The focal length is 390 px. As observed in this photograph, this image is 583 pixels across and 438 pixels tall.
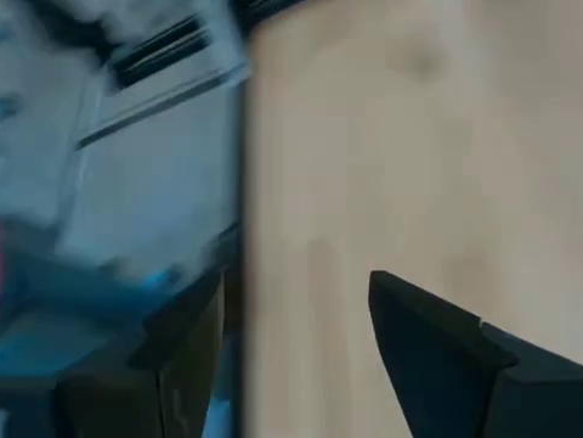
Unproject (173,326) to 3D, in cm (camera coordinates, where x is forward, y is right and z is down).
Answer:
(7.0, -2.2, 1.9)

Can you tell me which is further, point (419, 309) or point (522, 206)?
point (522, 206)

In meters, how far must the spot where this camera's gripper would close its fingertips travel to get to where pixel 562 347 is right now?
0.27

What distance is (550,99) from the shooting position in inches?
14.22

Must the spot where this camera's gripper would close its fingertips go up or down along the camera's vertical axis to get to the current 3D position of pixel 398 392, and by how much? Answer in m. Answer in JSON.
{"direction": "down", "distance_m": 0.022}

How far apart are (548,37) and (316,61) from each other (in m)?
0.25

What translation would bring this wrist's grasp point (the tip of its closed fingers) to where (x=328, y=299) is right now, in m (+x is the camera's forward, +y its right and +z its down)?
(0.274, 0.031, 0.061)

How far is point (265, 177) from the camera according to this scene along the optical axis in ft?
1.57

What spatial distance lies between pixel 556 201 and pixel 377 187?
0.15 metres

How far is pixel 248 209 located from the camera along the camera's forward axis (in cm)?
47.2

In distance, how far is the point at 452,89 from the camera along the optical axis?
40.9 centimetres

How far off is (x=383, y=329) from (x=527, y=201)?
0.993 feet

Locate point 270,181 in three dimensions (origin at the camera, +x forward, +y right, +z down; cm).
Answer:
(47.2, -2.6, -4.5)

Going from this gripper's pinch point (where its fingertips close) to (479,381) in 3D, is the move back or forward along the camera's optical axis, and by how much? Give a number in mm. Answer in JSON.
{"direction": "back", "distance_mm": 49}

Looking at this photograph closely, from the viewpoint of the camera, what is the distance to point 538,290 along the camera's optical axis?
31.2 centimetres

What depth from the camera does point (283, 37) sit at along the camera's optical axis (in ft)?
1.84

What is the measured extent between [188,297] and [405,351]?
0.05 metres

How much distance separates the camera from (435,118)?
40.5 cm

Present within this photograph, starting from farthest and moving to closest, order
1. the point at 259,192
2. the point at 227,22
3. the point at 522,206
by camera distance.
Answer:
the point at 227,22 → the point at 259,192 → the point at 522,206

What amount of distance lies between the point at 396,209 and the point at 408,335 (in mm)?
315

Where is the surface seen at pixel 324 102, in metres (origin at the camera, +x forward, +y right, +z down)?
(0.479, 0.040, -0.141)

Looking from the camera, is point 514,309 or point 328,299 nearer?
point 514,309

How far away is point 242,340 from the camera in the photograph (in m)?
0.41

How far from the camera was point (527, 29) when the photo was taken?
0.40 metres

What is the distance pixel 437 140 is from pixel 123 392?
403 mm

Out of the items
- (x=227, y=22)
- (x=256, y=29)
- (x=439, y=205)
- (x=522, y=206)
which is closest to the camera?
(x=522, y=206)

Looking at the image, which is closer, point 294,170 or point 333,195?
point 333,195
